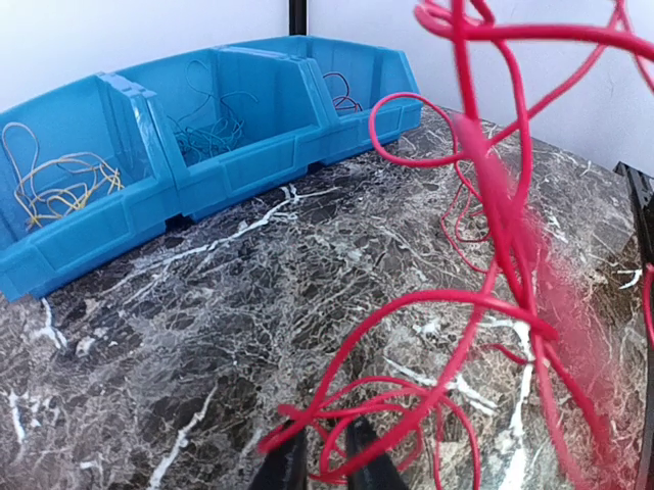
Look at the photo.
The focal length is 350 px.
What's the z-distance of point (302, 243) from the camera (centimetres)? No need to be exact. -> 27
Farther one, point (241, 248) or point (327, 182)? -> point (327, 182)
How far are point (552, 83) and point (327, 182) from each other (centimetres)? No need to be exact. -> 47
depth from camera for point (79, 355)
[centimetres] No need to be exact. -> 18
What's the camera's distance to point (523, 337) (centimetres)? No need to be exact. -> 20
